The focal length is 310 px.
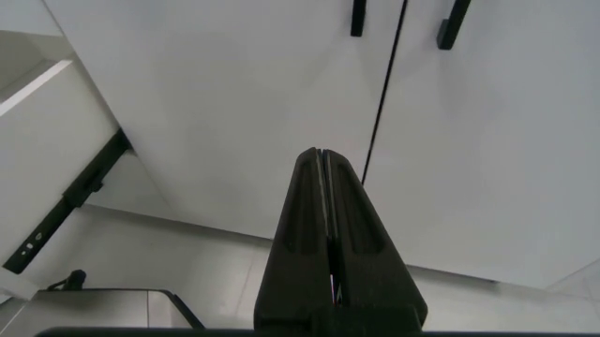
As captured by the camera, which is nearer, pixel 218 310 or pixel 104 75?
pixel 104 75

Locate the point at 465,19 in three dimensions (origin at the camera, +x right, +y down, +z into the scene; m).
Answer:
(0.147, -0.134, 0.272)

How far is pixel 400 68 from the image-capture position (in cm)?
32.0

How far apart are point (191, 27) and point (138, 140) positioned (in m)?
0.246

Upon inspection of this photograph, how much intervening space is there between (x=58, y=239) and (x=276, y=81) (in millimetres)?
770

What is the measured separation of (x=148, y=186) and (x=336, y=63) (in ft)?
1.493

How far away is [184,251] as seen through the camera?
0.750 meters

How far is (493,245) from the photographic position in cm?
53.7

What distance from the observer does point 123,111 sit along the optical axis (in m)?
0.447

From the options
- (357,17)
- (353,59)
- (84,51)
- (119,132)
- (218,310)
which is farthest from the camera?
(218,310)

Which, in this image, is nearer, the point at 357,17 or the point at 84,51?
the point at 357,17

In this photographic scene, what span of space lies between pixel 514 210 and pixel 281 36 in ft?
1.355

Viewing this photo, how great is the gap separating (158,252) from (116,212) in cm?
18.4

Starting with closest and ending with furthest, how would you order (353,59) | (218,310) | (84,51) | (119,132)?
1. (353,59)
2. (84,51)
3. (119,132)
4. (218,310)

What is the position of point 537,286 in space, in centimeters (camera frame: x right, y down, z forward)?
(47.5, 23.4, 61.3)

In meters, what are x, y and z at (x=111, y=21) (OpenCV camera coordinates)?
(-0.207, -0.164, 0.336)

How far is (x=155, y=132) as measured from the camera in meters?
0.470

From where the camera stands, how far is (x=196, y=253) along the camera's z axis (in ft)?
2.447

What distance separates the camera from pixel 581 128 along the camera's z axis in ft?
1.088

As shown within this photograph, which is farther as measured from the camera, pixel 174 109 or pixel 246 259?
pixel 246 259

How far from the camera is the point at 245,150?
18.27 inches

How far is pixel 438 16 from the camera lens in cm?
27.6

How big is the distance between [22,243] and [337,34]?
1.501 ft
